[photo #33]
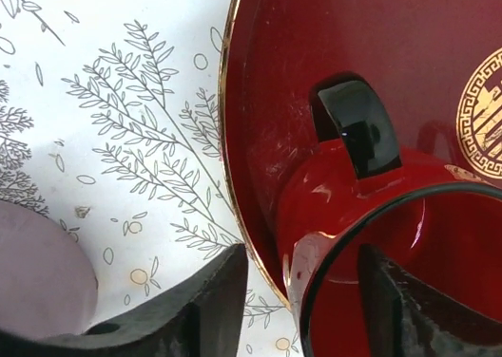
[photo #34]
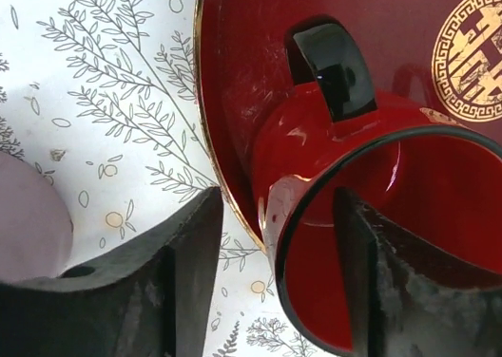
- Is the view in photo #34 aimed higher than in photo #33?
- no
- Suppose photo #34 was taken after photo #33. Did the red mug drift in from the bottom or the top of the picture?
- the bottom
